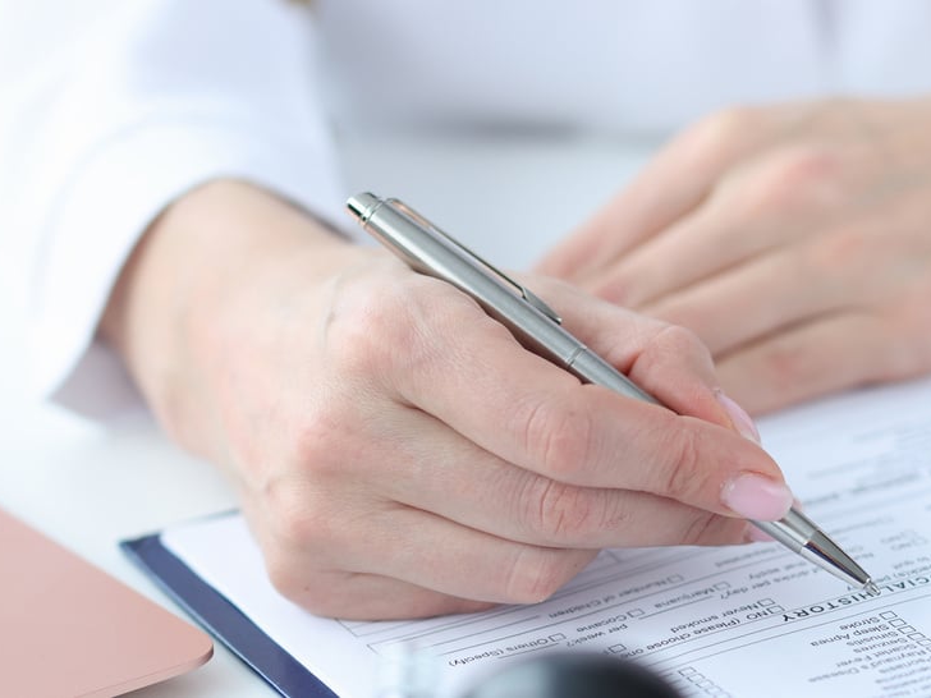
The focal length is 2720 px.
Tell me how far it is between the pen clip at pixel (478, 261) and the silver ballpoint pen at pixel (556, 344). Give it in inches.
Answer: 1.0 inches
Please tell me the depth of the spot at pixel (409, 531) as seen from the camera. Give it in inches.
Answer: 21.3 inches
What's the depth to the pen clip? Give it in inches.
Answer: 21.1 inches
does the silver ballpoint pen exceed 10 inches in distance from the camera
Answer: Yes
